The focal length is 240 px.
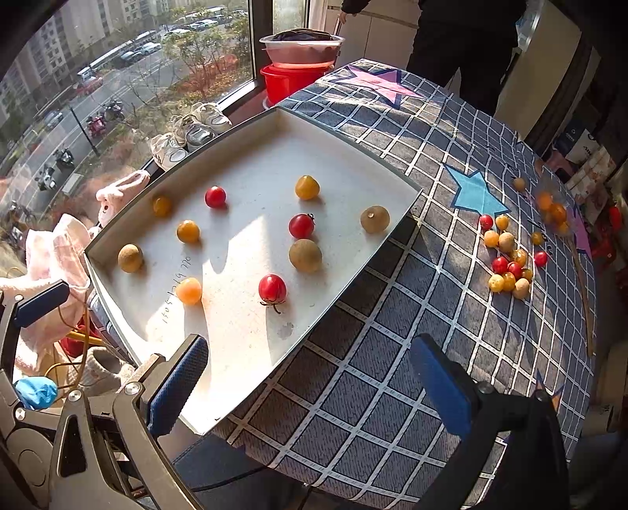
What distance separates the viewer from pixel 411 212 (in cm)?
24.7

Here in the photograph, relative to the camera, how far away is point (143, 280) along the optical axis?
191 millimetres

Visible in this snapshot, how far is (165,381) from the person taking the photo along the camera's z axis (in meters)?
0.071

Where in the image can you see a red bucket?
(284,80)

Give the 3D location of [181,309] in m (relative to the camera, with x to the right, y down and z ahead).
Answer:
(-0.108, 0.036, 0.185)

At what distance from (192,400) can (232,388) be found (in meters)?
0.037

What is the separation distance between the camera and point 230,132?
0.236 meters

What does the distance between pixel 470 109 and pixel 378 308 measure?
1.822 feet

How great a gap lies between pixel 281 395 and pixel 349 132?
0.329 metres

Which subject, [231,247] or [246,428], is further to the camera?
[231,247]

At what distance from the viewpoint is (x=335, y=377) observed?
0.585 ft

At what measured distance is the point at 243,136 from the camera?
0.826 feet

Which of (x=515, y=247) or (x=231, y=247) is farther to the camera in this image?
(x=515, y=247)

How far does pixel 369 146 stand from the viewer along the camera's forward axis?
289 millimetres

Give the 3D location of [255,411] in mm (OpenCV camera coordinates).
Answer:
(-41, 113, 163)

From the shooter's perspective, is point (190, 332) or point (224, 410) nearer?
point (224, 410)

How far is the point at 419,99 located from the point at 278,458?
24.21 inches

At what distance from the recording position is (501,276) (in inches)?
8.11
